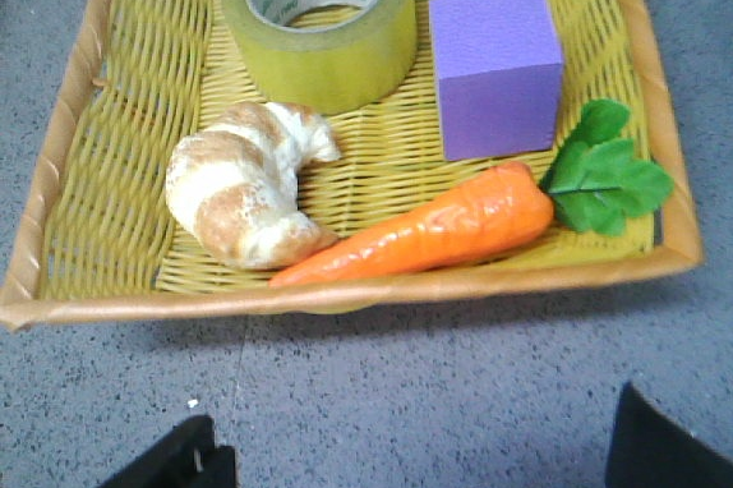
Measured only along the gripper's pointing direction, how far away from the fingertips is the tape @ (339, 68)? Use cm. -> 27cm
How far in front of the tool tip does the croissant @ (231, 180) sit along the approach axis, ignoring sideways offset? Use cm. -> 20cm
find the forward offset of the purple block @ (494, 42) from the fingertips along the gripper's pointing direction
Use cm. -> 23cm
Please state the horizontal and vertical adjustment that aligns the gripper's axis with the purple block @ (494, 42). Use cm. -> right 4cm, then up 7cm
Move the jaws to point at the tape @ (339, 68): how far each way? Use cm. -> left 4cm, then up 6cm
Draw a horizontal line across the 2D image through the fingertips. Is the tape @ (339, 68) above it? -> yes
